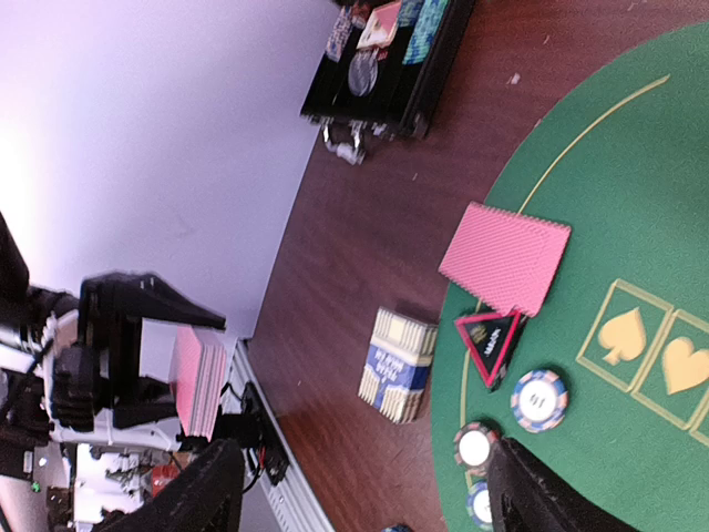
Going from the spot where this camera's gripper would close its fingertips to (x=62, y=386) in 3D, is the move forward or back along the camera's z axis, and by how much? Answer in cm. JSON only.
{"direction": "forward", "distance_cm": 4.5}

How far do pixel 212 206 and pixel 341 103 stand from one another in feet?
0.93

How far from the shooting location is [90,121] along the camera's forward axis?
45.6cm

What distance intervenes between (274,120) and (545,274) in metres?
0.52

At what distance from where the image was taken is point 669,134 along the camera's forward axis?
17.2cm

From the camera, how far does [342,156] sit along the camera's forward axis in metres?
0.51

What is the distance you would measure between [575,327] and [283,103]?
0.56 meters

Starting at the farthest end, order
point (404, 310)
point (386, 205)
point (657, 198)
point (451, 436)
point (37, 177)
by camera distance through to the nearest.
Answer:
point (37, 177) → point (386, 205) → point (404, 310) → point (451, 436) → point (657, 198)

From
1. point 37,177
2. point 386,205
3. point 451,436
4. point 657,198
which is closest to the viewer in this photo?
point 657,198

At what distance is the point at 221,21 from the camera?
0.49 meters

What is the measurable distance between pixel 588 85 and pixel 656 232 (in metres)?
0.12

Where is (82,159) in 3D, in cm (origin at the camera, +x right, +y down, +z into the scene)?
(-44.4, -16.7, 47.2)

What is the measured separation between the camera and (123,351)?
0.23 meters

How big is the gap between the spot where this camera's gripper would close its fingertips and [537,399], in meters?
0.17

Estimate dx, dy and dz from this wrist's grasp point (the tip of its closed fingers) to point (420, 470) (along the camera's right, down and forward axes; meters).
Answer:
(0.053, 0.131, 0.208)

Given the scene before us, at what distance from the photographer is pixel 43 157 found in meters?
0.44

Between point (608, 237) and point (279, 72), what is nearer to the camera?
point (608, 237)

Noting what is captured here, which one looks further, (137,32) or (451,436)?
(137,32)

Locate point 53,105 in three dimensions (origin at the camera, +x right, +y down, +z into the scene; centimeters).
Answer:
(-47.6, -24.5, 41.3)

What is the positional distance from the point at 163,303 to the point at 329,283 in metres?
0.27

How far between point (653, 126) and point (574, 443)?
212 millimetres

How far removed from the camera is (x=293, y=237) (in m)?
0.60

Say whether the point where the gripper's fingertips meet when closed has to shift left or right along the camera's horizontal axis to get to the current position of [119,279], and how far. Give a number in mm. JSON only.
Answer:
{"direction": "left", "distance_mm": 164}

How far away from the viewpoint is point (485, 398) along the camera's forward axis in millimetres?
262

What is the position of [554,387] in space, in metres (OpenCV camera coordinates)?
(0.124, 0.079, 0.209)

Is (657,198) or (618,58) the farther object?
(618,58)

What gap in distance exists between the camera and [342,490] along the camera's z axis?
0.38 metres
